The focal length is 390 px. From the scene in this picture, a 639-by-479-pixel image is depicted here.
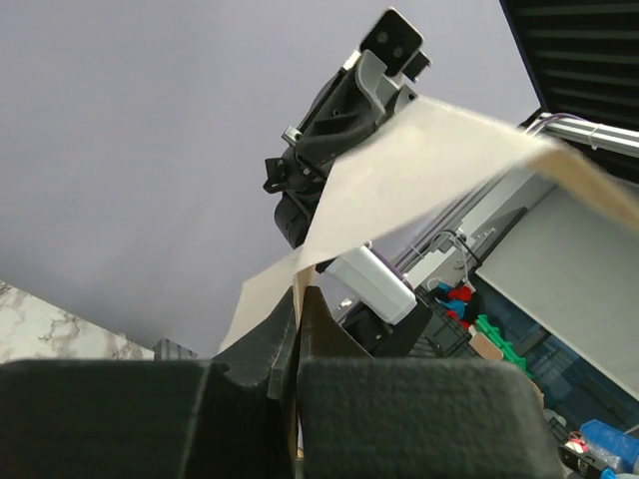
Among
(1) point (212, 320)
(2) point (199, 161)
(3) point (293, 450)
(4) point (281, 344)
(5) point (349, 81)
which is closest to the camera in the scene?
(3) point (293, 450)

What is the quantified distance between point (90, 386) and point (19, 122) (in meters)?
0.715

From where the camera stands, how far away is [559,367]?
2421 mm

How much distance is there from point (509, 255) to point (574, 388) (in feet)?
3.383

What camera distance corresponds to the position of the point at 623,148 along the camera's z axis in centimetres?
70.8

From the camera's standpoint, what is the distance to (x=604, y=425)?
74.90 inches

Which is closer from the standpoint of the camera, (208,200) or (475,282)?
(208,200)

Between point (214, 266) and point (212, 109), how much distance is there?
1.004ft

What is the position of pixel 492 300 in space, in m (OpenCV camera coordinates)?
(1.284, 0.428, 2.948)

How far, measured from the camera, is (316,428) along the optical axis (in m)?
0.030

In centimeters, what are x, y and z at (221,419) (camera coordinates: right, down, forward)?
(-1.1, 1.9, 4.2)

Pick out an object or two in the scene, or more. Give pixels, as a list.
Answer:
- sheet [419,170]

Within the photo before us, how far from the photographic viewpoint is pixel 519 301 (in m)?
2.749

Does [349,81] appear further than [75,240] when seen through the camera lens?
No

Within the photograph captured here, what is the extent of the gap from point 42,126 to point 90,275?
0.268 metres

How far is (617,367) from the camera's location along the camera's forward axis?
2.180m

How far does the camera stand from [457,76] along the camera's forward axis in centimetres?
75.1

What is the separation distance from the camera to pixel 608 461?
1.806 metres
